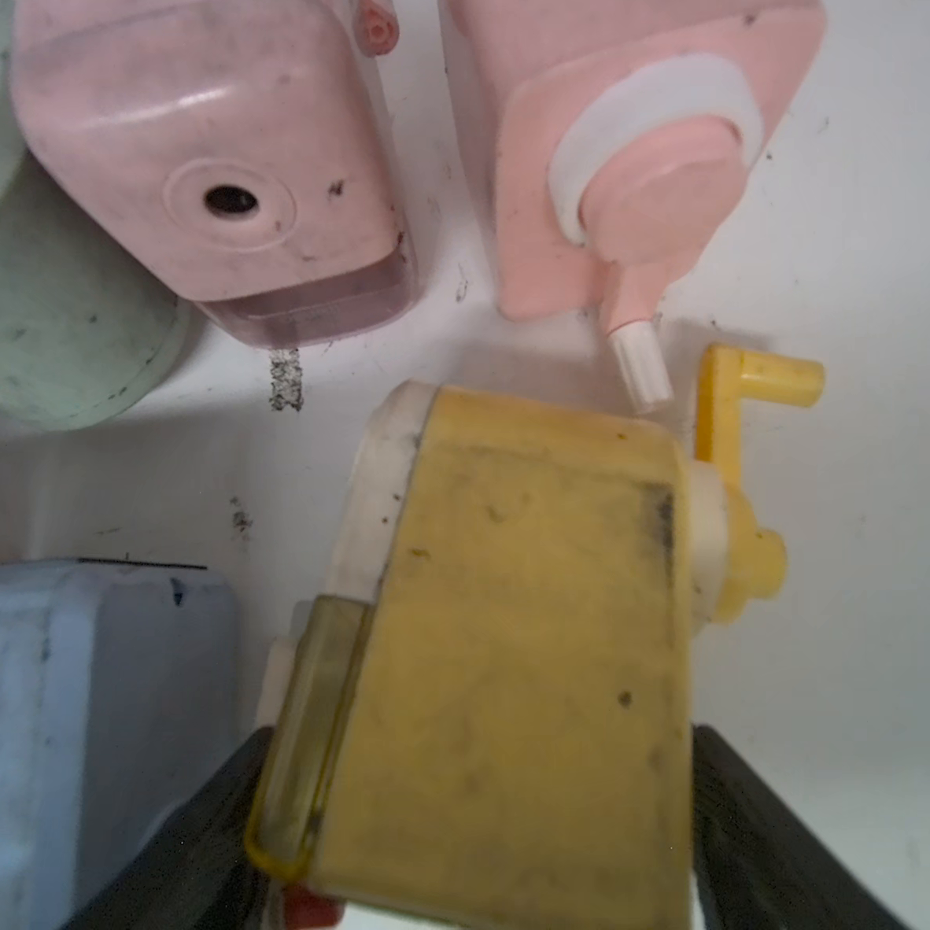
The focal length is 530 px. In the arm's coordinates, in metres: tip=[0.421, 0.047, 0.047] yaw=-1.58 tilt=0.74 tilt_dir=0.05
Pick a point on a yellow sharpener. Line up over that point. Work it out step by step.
Yellow sharpener: pixel (511, 625)
Going straight down, the gripper lands at: (488, 754)
Offset right in the picture ≈ 0.004 m
Offset up in the picture ≈ 0.021 m
Picture right, in the arm's axes = (cos(yaw), sin(yaw)) = (cos(-1.58), sin(-1.58)) = (-0.009, -1.000)
Picture up, in the arm's axes = (-sin(yaw), cos(yaw)) = (1.000, -0.009)
Move = offset right · picture right + offset up · picture up = 0.004 · (-0.009, -1.000) + 0.021 · (1.000, -0.009) = (0.021, -0.004) m
Target = tip + move = (0.421, 0.047) + (0.021, -0.004) = (0.442, 0.043) m
Distance to move = √(0.021² + (-0.004)²) = 0.021 m
Lined up already (within 0.02 m)? 0.021 ≥ 0.02, so no
